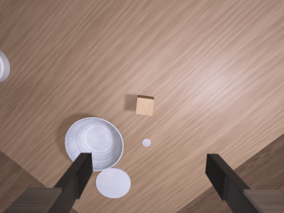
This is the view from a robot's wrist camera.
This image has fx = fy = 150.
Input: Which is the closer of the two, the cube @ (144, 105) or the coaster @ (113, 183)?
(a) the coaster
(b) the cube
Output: (b) the cube
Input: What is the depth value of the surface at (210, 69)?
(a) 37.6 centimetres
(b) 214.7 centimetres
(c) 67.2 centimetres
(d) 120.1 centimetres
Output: (a) 37.6 centimetres
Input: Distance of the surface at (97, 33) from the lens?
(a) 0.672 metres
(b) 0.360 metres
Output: (b) 0.360 metres
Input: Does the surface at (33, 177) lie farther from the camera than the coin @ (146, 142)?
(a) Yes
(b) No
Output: (a) Yes
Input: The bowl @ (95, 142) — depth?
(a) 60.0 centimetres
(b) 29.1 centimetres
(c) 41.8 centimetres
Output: (c) 41.8 centimetres
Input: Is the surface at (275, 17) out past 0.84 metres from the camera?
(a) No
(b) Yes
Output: (a) No
